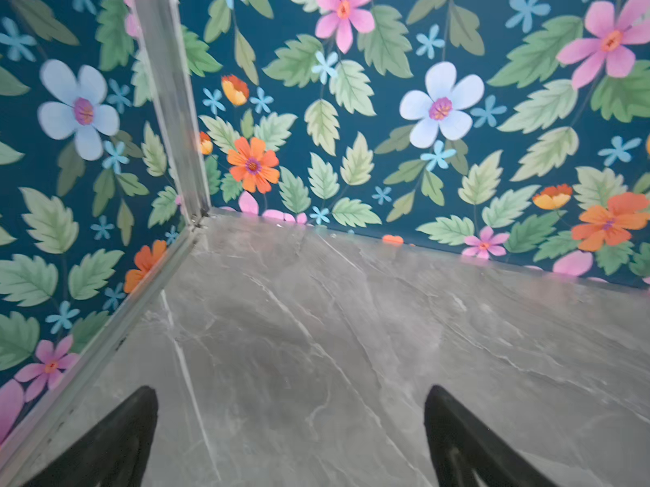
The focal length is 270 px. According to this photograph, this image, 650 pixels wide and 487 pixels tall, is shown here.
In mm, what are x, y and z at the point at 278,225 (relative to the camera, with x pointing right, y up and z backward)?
(-82, 28, -454)

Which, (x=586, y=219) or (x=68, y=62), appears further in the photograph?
(x=586, y=219)

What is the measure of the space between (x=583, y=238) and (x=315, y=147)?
0.392 meters

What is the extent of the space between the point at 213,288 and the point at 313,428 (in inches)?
7.78

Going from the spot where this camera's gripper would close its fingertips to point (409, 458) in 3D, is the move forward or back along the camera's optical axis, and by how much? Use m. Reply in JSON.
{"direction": "forward", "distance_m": 0.149}

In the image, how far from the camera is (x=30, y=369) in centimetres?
24.2

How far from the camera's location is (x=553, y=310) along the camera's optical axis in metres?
0.395

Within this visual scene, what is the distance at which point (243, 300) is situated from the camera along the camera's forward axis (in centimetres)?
33.6

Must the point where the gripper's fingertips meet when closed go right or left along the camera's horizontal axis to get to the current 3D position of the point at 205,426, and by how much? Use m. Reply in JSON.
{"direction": "left", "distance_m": 0.095}

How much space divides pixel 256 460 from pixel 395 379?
0.152 meters

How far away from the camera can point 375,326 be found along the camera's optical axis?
335 mm

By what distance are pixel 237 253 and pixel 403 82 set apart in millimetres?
301

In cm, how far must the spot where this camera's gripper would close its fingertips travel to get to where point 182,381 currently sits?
22.2

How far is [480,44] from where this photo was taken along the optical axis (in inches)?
12.50

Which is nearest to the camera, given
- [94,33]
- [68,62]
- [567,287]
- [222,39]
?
[68,62]

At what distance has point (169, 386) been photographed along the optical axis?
0.248 m

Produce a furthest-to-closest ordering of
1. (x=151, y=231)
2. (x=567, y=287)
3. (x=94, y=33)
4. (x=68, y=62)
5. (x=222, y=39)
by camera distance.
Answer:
(x=567, y=287) → (x=151, y=231) → (x=222, y=39) → (x=94, y=33) → (x=68, y=62)

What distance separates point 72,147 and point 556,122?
0.539 m

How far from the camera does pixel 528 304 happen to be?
39.7 cm

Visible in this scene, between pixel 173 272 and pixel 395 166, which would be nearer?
pixel 173 272

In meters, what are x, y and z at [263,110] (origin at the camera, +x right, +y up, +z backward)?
(-0.090, 0.174, -0.374)

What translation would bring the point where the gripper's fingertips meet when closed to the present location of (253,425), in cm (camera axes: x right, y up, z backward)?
(-5.3, -10.2, -14.5)

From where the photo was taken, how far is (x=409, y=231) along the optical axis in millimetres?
454

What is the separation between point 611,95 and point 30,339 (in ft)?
2.143

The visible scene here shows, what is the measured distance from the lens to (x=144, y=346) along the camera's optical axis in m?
0.274

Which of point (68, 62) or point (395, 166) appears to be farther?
point (395, 166)

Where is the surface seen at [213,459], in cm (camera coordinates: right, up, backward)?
(-9.4, -16.9, -21.5)
